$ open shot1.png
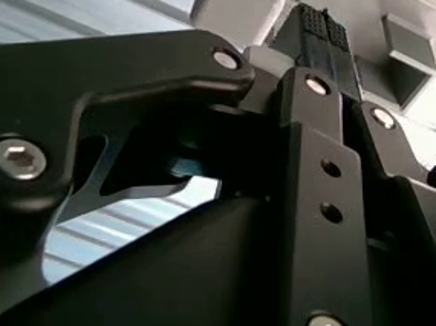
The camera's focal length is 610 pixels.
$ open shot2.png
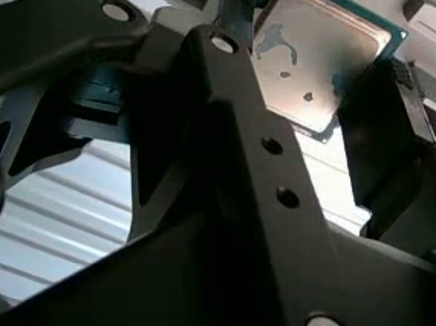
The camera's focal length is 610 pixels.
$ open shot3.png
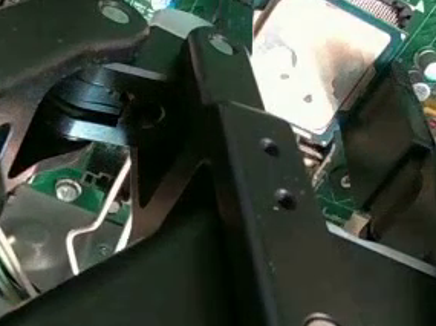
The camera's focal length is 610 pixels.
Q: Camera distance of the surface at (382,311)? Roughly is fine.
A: Around 8 cm
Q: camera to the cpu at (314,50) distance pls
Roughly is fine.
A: Around 15 cm
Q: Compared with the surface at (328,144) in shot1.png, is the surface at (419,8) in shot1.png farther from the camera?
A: Yes
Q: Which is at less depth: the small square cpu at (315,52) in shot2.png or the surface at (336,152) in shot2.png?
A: The small square cpu at (315,52) in shot2.png
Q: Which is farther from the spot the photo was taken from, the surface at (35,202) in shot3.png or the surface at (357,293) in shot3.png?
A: The surface at (35,202) in shot3.png
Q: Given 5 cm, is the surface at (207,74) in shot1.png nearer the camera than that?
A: No
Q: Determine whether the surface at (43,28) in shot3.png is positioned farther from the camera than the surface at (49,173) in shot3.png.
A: No
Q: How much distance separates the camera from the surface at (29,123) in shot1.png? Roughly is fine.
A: Around 8 cm
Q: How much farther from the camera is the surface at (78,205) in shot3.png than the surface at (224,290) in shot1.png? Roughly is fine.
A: 12 cm
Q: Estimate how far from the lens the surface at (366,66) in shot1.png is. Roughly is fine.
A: Around 38 cm
